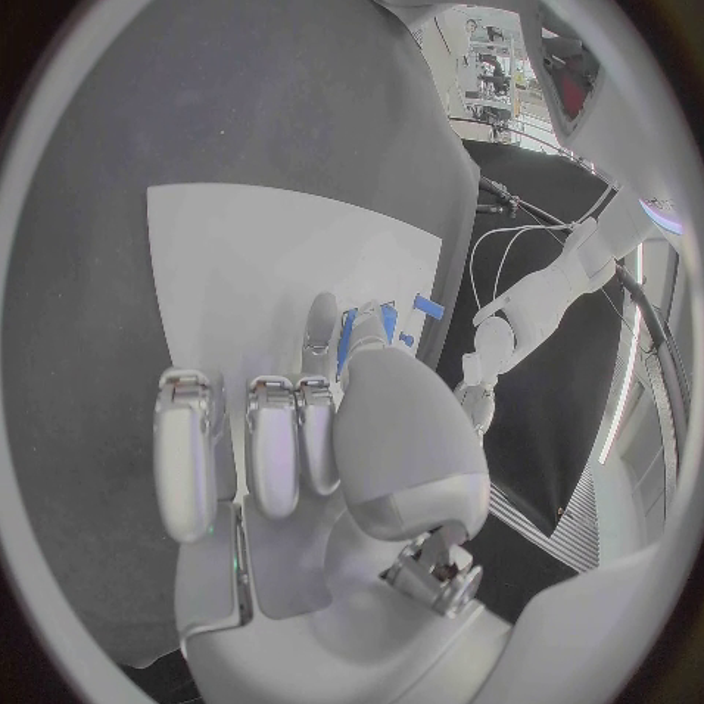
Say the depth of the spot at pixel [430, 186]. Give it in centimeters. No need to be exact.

The spot at pixel [430, 186] sits about 24 cm away.

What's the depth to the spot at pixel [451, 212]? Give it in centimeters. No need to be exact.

It's roughly 35 cm from the lens.

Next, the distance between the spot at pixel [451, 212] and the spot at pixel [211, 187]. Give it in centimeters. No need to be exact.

approx 43 cm

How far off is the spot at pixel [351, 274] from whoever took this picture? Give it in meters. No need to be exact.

The camera is 0.17 m from the spot at pixel [351, 274].

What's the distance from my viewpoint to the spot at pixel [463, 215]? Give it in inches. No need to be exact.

I'd say 17 in.

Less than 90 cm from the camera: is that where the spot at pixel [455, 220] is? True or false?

true

